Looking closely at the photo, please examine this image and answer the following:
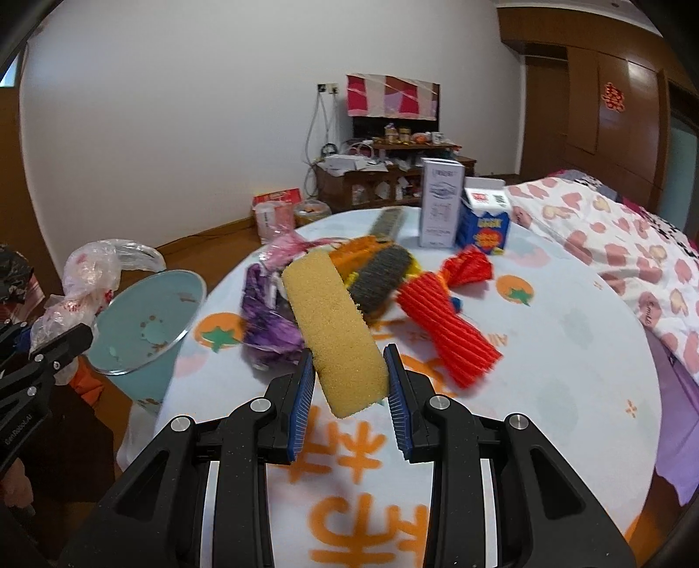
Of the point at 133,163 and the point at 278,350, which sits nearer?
the point at 278,350

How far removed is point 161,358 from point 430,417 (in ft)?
0.937

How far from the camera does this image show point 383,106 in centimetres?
181.1

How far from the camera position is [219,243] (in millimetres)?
1834

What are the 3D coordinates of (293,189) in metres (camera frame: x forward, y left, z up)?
(1.905, 0.389, 0.726)

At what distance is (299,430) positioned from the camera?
7.5cm

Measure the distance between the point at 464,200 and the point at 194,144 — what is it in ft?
6.276

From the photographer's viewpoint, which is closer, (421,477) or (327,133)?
(421,477)

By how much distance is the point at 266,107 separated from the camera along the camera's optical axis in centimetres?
159.4

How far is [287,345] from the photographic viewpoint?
0.655 ft

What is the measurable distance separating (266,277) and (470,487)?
276mm

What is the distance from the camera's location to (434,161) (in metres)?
0.331

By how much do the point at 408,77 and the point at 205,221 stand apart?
2176mm

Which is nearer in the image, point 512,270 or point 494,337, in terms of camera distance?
point 494,337

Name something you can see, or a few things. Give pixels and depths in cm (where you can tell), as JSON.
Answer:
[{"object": "yellow rectangular sponge block", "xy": [331, 331], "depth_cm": 12.0}, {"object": "tall white carton", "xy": [441, 209], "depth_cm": 36.0}, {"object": "short blue-and-white carton", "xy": [485, 223], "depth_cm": 34.4}, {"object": "red ribbed foam-net sleeve", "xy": [450, 328]}, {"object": "crumpled purple foil wrapper", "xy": [261, 323], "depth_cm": 22.6}, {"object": "orange wrapper", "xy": [354, 256], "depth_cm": 30.4}]

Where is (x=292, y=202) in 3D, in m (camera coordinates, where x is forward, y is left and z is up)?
(1.836, 0.380, 0.602)

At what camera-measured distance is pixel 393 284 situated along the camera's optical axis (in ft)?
0.848

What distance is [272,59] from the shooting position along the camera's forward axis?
54.79 inches
